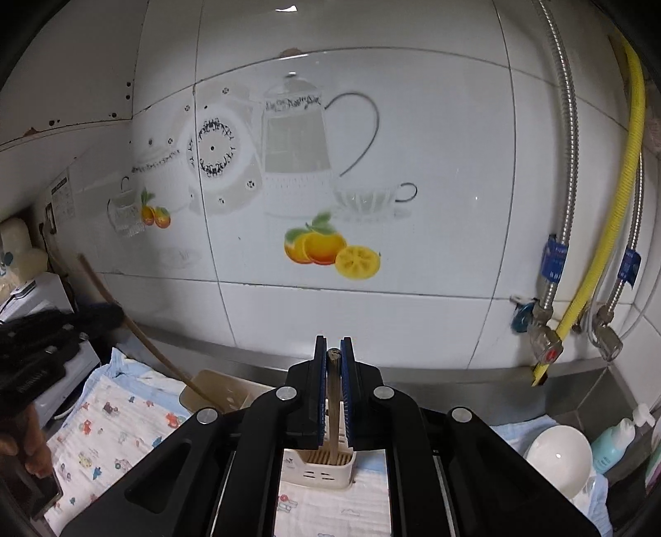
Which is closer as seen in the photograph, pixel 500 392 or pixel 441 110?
pixel 441 110

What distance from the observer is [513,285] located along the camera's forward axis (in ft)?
0.747

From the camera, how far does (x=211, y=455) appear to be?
4.9cm

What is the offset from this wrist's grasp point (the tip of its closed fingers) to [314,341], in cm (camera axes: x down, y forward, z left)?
(4.0, 18.6, 2.1)

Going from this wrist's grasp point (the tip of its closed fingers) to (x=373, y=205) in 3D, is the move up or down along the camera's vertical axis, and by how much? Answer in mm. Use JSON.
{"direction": "up", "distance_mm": 106}

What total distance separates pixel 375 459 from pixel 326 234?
0.304 metres

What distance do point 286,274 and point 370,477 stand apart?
28.8 centimetres

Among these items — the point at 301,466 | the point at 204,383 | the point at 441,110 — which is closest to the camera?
the point at 441,110

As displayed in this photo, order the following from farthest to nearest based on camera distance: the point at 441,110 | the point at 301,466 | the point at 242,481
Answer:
the point at 301,466 > the point at 441,110 > the point at 242,481

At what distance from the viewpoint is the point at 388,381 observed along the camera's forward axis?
296 millimetres

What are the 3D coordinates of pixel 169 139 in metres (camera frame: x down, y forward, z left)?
(-0.171, 0.225, 0.193)

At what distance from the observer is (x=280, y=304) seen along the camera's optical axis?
29.9cm

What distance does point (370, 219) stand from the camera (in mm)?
233

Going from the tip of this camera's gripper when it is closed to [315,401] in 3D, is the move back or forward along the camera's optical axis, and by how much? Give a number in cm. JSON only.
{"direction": "back", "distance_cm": 5.4}

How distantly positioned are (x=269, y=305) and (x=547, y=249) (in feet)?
1.063

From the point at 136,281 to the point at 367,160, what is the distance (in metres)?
0.406

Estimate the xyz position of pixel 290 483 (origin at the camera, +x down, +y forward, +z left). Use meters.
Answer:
(0.264, 0.250, 0.052)

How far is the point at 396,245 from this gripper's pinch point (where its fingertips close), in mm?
145

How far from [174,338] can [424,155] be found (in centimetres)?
43.6

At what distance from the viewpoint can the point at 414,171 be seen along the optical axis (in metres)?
0.203

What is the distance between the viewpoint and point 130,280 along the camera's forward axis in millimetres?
348

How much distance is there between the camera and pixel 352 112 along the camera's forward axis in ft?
0.620

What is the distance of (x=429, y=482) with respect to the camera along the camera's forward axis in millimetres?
39

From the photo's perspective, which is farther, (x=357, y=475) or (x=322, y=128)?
(x=357, y=475)

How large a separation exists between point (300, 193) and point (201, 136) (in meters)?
0.135

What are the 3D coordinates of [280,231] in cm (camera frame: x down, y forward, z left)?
(-5.1, 25.6, 5.1)

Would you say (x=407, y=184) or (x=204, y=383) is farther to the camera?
(x=204, y=383)
